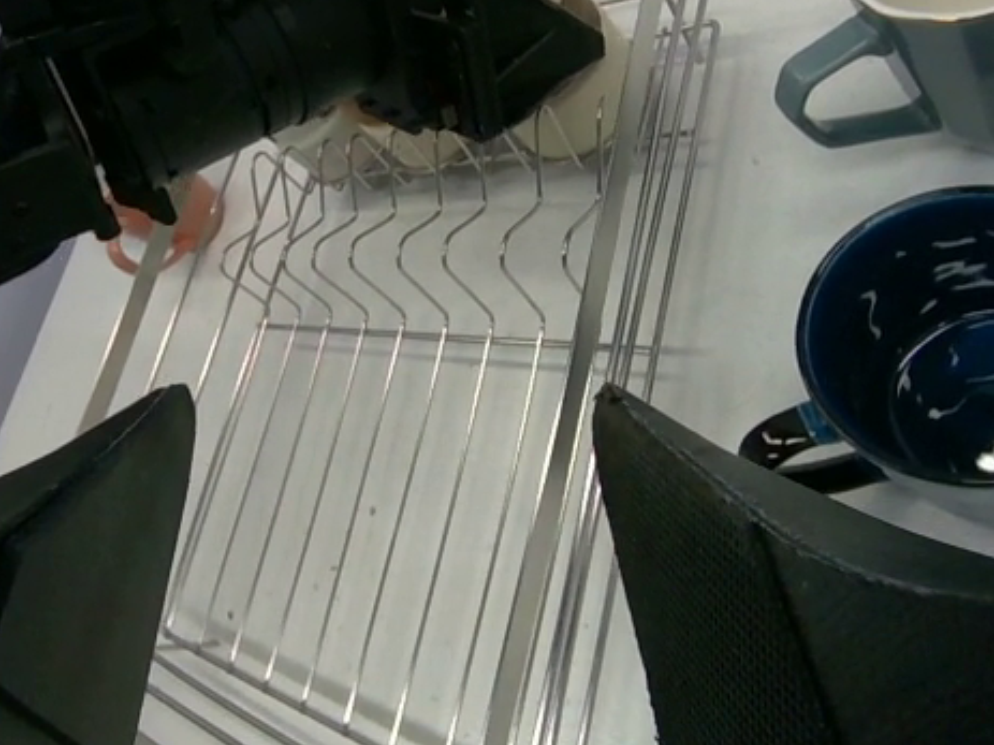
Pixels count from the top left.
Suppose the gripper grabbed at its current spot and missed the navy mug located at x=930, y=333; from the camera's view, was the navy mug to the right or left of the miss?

Right

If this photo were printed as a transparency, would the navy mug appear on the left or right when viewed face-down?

Left

